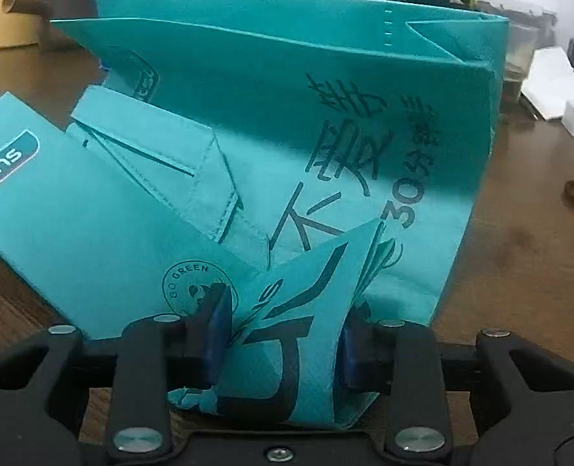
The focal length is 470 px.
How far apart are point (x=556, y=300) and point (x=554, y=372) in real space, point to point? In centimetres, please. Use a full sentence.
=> Between point (x=556, y=300) and point (x=554, y=372), the distance is 15.5 cm.
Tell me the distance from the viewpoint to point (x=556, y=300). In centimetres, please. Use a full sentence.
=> Point (x=556, y=300) appears at a camera distance of 20.5 cm.
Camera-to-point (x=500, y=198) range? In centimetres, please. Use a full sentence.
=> The distance from the camera to point (x=500, y=198) is 30.2 cm.
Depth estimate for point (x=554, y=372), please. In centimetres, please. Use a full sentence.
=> The estimated depth of point (x=554, y=372) from the camera is 7.4 cm.
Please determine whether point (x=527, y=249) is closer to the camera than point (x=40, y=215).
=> no
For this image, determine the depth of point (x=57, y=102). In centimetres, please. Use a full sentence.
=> From the lens, point (x=57, y=102) is about 40.3 cm away.
